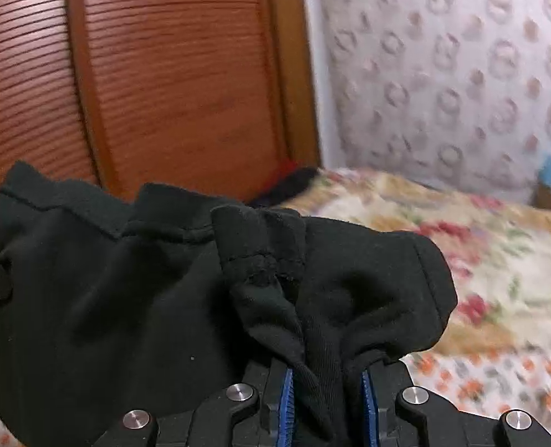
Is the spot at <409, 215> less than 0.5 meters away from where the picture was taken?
Nope.
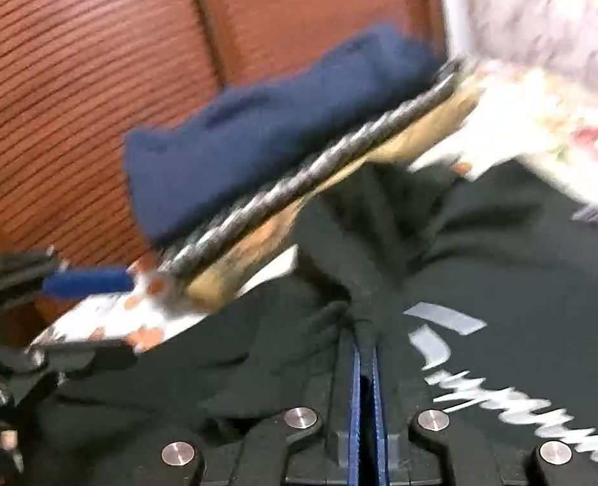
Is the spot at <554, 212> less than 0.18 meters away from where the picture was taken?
Nope.
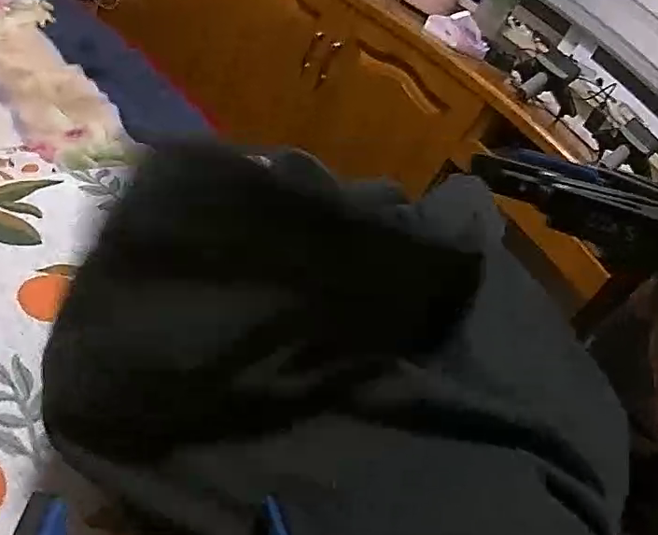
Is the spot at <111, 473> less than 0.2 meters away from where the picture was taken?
Yep.
